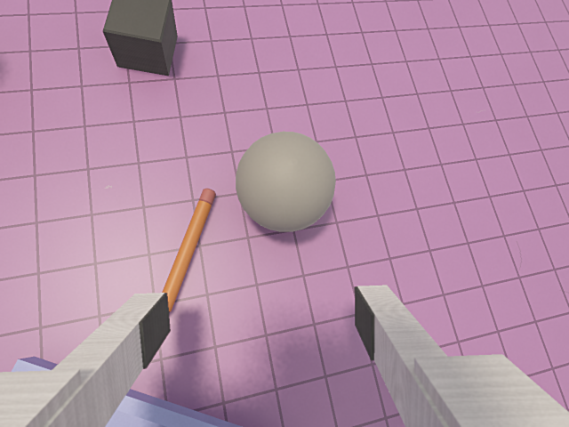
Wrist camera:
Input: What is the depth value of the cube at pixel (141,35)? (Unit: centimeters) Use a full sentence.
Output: The cube at pixel (141,35) is at a depth of 21.6 cm.
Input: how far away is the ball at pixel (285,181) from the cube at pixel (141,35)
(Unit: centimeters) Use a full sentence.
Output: Measured point to point, the cube at pixel (141,35) and the ball at pixel (285,181) are 12.8 cm apart.
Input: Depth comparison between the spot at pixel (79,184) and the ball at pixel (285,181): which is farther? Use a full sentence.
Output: From the camera's viewpoint, the farther of the spot at pixel (79,184) and the ball at pixel (285,181) is the spot at pixel (79,184).
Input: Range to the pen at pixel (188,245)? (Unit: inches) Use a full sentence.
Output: The distance from the camera to the pen at pixel (188,245) is 8.3 in.
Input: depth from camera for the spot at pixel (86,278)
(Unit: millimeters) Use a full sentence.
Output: The spot at pixel (86,278) appears at a camera distance of 205 mm.
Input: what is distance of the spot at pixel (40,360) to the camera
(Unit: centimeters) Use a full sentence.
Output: The camera is separated from the spot at pixel (40,360) by 18.6 cm.
